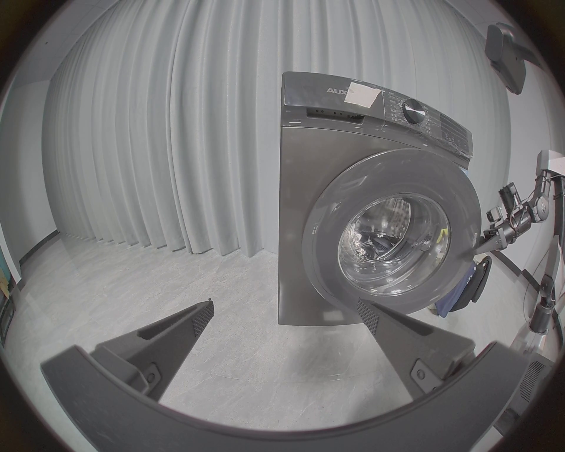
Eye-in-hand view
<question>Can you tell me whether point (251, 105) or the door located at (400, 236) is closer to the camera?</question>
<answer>the door located at (400, 236)</answer>
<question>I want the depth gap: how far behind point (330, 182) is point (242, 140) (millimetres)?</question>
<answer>393 millimetres</answer>
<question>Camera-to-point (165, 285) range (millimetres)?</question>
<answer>734 millimetres</answer>
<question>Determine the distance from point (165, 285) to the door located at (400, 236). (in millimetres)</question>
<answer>1178 millimetres</answer>
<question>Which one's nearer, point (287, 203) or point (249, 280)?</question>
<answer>point (287, 203)</answer>
